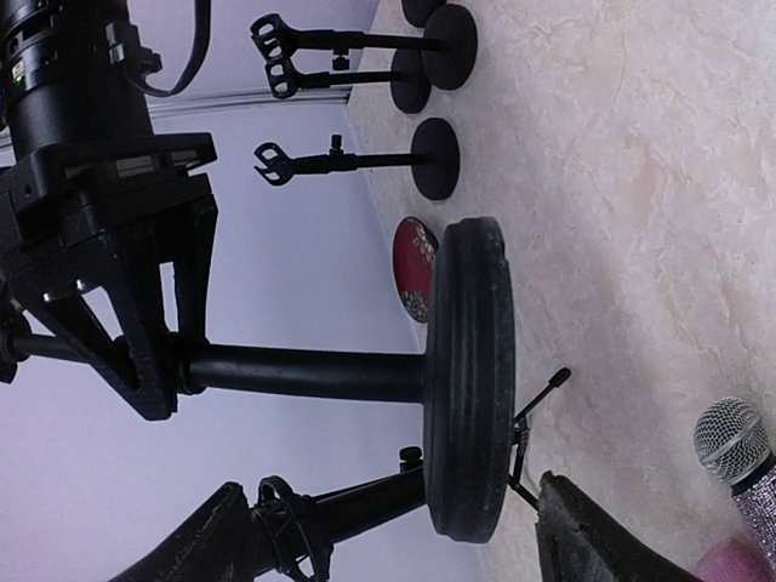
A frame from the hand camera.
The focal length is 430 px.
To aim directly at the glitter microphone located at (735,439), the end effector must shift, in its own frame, down.
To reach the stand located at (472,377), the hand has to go right.
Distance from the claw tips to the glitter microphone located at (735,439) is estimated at 22.4 centimetres.
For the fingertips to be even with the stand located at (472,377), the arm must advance 1.3 centimetres.
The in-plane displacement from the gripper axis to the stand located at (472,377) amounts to 1.7 centimetres to the right and 2.9 centimetres up.
